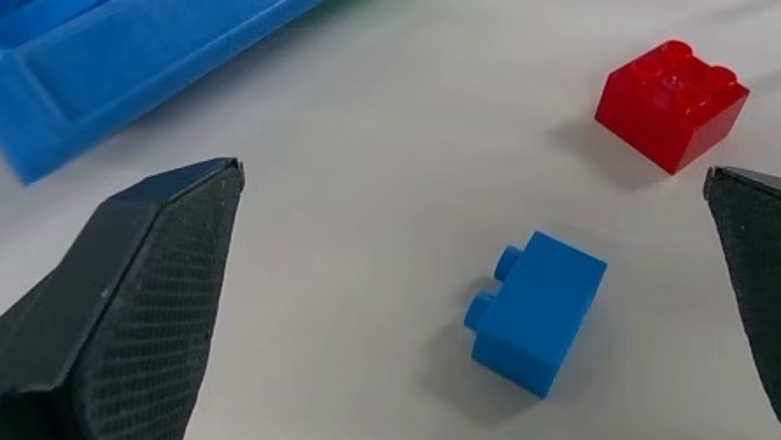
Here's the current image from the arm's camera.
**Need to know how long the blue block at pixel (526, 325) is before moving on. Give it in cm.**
I make the blue block at pixel (526, 325) about 3.6 cm.

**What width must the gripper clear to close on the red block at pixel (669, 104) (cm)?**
Somewhere near 3.9 cm.

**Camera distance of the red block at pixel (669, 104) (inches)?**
Around 8.5 in.

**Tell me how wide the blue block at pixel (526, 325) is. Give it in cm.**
Around 2.0 cm across.

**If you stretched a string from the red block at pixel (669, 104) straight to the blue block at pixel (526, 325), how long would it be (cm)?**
That's roughly 9.4 cm.

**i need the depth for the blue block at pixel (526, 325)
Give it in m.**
Roughly 0.160 m from the viewpoint.

